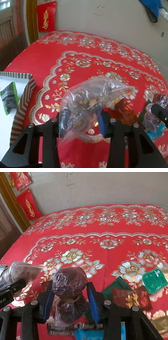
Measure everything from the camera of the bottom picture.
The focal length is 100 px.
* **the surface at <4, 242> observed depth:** 52.9 centimeters
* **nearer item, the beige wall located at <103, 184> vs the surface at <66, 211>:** The beige wall located at <103, 184>
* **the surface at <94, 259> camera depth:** 23.1 centimeters
